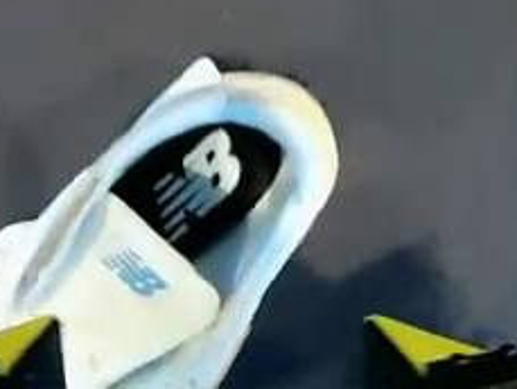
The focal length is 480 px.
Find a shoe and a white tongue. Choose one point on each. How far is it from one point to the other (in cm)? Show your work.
Shoe: pixel (154, 258), depth ≈ 18.3 cm
White tongue: pixel (129, 299), depth ≈ 18.5 cm
Offset across the image ≈ 2.1 cm
Depth offset = 18.5 - 18.3 = 0.2 cm
Straight-line distance = √(offset across the image² + depth offset²) = √(2.1² + 0.2²) = 2.1 cm
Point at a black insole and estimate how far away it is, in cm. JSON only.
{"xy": [195, 186], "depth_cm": 23.5}
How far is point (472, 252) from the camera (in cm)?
30.6
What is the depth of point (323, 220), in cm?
28.9
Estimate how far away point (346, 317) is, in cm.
29.6
